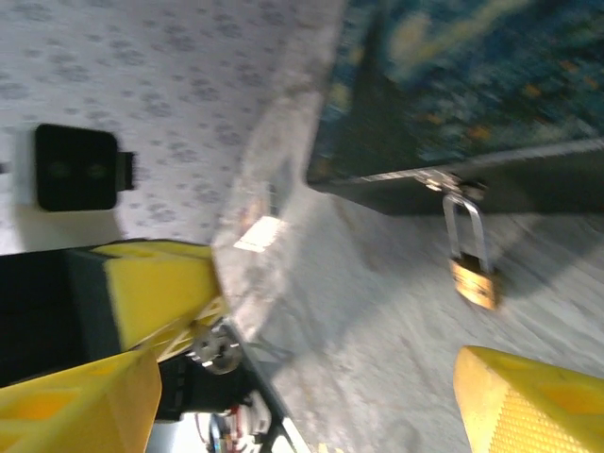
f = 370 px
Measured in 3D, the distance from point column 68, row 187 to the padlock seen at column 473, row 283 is 22.2 cm.
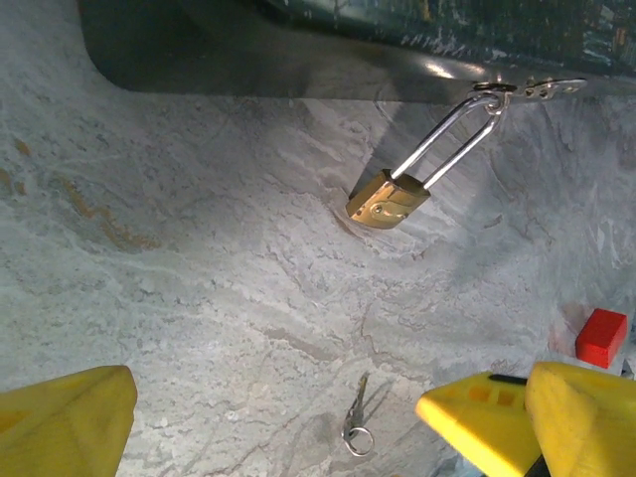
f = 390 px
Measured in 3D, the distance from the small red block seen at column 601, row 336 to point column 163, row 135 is 47.3 cm.
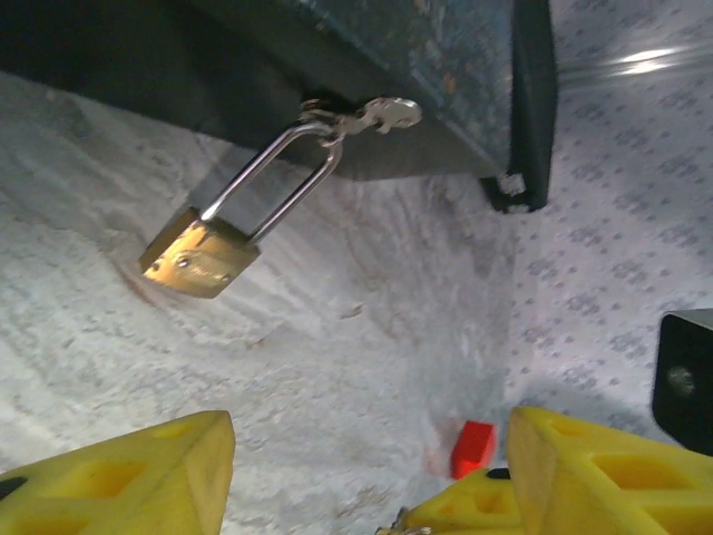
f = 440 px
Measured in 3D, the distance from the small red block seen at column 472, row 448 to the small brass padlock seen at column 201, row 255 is 38.4 cm.
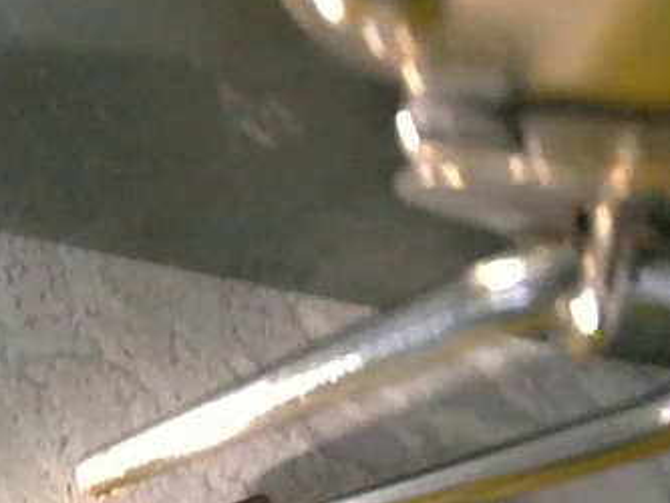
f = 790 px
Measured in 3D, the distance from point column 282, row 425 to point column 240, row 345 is 1.3 cm.
